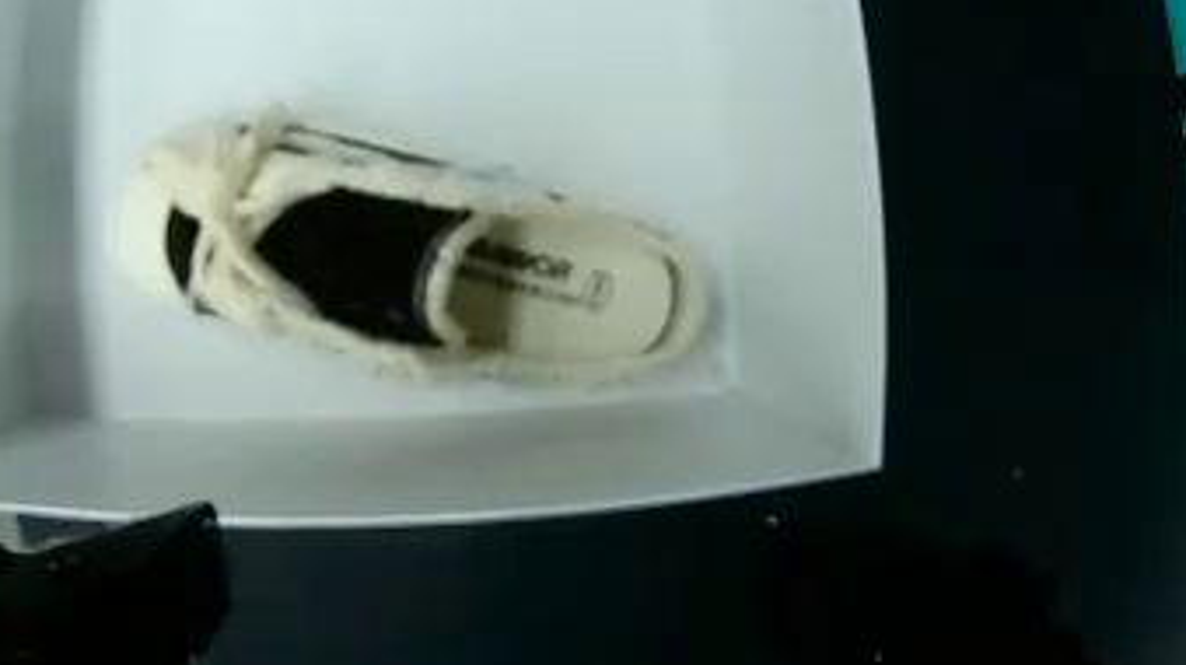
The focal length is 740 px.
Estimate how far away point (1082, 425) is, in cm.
35.7
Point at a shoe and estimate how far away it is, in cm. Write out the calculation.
Position in the image: (421, 267)
Edges: (384, 369), (439, 163)
Size in the image = √((439 − 384)² + (369 − 163)²) = 213 px
Actual size ≈ 8.0 cm
Distance = focal length × actual size ÷ size in the image = 740 × 8.0 ÷ 213 = 27.8 cm
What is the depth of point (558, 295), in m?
0.316
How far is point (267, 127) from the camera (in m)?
0.275
